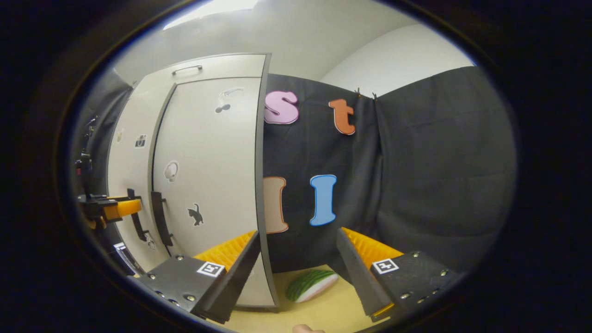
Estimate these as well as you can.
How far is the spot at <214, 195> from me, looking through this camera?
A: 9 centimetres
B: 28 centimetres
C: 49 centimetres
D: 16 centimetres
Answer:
B: 28 centimetres
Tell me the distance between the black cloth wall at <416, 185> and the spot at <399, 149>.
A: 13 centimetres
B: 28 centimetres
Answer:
B: 28 centimetres
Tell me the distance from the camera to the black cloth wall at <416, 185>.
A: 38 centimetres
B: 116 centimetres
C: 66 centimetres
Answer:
C: 66 centimetres
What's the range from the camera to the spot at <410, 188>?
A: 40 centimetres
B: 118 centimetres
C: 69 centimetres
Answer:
C: 69 centimetres
